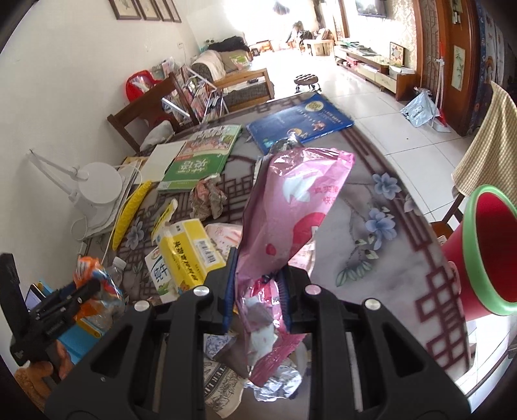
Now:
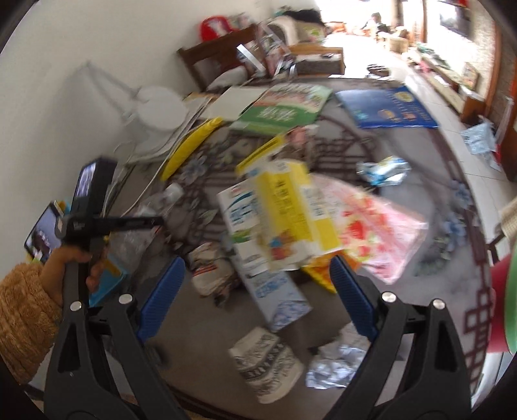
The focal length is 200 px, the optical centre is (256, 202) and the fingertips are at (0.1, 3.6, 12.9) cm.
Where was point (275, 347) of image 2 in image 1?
[217, 371]
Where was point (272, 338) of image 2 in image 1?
[211, 364]
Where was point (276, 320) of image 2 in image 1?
[209, 349]
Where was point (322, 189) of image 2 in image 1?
[215, 237]
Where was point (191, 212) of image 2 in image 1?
[138, 274]
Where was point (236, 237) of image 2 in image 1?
[160, 291]
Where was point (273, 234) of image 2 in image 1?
[177, 285]
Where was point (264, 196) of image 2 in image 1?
[167, 257]
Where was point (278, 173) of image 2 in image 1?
[174, 235]
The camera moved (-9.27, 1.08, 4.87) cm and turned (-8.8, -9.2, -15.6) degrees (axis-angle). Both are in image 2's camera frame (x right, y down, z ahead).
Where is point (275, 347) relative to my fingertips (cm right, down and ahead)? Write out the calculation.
Match in image 1: (217, 371)
Lens distortion: too large to triangulate
Depth by eye ≈ 18.0 cm
Right of the camera ≈ 2.0 cm
Down from the camera ≈ 16.3 cm
From the fingertips = (right, down, depth) − fingertips = (2.0, 16.3, 18.0) − (0.1, 3.6, 12.9) = (1.9, 12.7, 5.1) cm
Would closing now pinch that exact spot? no
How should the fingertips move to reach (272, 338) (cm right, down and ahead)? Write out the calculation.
Match in image 1: (211, 364)
Lens distortion: too large to triangulate
Depth by eye ≈ 18.4 cm
Right of the camera ≈ 1.7 cm
Down from the camera ≈ 15.2 cm
From the fingertips = (right, down, depth) − fingertips = (1.7, 15.2, 18.4) − (0.1, 3.6, 12.9) = (1.6, 11.6, 5.5) cm
Would closing now pinch that exact spot? no
